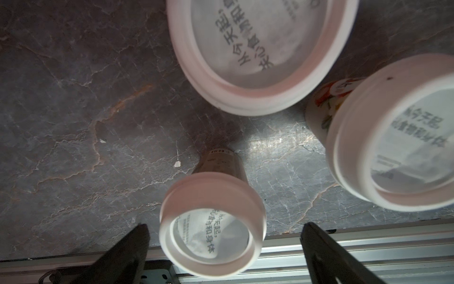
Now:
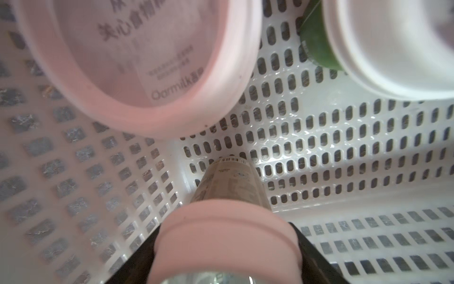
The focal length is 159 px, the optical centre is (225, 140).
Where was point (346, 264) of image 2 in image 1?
out of view
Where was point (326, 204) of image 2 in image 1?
out of view
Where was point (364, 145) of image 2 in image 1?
out of view
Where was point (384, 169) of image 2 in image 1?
out of view
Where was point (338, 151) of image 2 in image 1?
out of view
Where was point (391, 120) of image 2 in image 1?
out of view
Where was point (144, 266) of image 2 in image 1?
on the gripper
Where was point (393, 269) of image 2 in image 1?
out of view
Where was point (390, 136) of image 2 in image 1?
out of view
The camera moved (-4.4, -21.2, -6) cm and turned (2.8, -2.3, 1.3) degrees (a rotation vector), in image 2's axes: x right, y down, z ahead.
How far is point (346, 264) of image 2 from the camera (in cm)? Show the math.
Match in image 1: out of view, so can't triangulate
Depth ≈ 11.6 cm
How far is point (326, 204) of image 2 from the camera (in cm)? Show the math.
Match in image 1: out of view, so can't triangulate
Depth ≈ 14.9 cm
